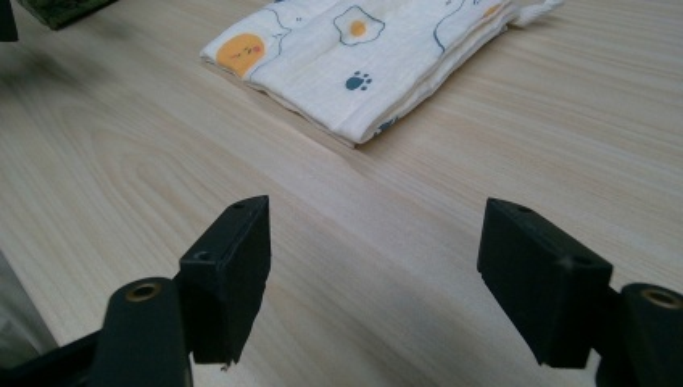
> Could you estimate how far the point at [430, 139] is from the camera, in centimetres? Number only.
17.1
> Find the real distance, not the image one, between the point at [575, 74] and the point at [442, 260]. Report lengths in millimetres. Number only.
132
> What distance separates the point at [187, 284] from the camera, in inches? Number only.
2.6
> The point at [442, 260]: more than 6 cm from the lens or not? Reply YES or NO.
YES.
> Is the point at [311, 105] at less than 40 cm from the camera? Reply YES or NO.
YES.
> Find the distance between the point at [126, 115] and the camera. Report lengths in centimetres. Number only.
21.6
